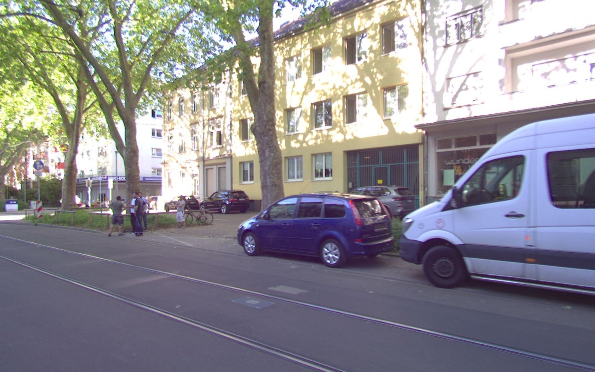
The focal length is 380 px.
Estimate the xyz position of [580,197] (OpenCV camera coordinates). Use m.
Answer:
(3.73, 0.14, 5.09)

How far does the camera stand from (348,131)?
23.7 m

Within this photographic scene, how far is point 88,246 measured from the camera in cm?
1195

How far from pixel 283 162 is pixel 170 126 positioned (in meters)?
29.1

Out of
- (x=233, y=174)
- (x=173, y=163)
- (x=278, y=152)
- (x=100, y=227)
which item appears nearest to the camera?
(x=278, y=152)

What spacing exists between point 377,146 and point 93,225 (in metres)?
16.0

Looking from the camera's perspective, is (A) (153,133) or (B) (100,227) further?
(A) (153,133)

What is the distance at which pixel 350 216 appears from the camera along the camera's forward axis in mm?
7906

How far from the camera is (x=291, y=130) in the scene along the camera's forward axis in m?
27.4

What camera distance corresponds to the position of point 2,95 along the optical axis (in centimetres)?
2666

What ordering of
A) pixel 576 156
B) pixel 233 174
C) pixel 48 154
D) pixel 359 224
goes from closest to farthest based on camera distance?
pixel 576 156
pixel 359 224
pixel 233 174
pixel 48 154

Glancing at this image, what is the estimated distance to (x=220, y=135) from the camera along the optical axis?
122 feet

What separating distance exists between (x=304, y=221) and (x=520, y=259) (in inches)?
172

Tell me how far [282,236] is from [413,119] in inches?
565

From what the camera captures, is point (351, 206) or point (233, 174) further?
point (233, 174)

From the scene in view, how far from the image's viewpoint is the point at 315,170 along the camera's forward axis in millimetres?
26101

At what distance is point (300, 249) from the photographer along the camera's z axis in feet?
28.5

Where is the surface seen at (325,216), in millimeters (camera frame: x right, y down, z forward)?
(610, 650, 8328)

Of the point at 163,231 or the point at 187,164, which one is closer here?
the point at 163,231

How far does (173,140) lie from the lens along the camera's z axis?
38.8 m

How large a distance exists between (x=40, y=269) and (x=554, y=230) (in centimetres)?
928

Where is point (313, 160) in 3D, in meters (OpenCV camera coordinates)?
(1.06, -1.70, 25.95)

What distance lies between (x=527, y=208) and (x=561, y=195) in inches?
17.3
